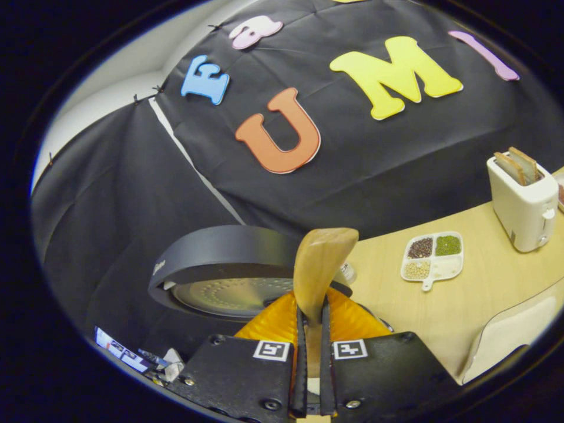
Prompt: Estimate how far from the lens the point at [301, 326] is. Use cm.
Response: 8.6 centimetres from the camera.

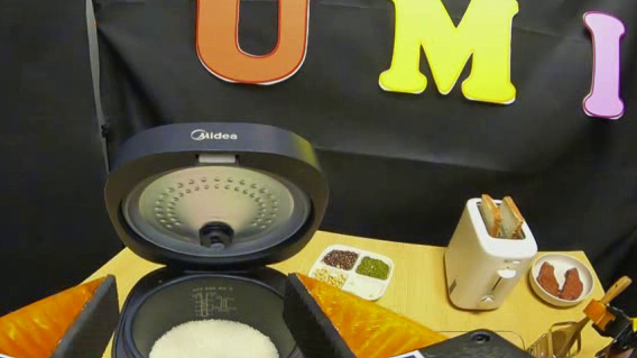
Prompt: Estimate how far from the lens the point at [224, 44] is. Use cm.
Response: 78.4 centimetres from the camera.

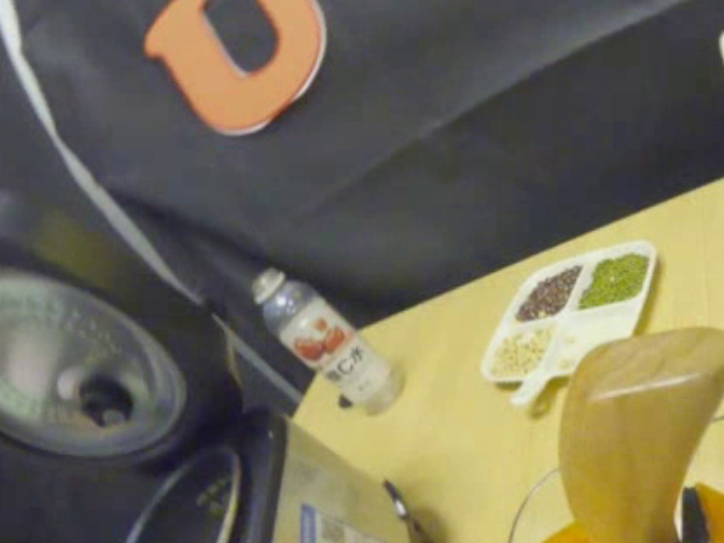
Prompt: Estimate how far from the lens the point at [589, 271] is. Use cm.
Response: 50.0 centimetres from the camera.

